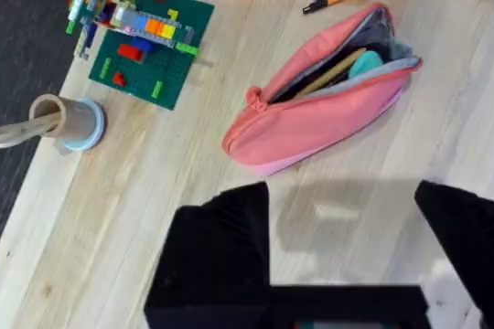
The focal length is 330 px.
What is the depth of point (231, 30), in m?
0.46
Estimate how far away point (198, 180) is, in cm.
45.2
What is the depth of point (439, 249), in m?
0.37
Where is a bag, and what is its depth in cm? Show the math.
Pixel: (289, 124)
Edge pixels: (229, 155), (398, 42)
Apparent size = sqrt((398 - 229)^2 + (155 - 42)^2) = 203 px
Physical size: about 21.9 cm
Distance = focal length * physical size / apparent size = 330 * 21.9 / 203 = 35.6 cm
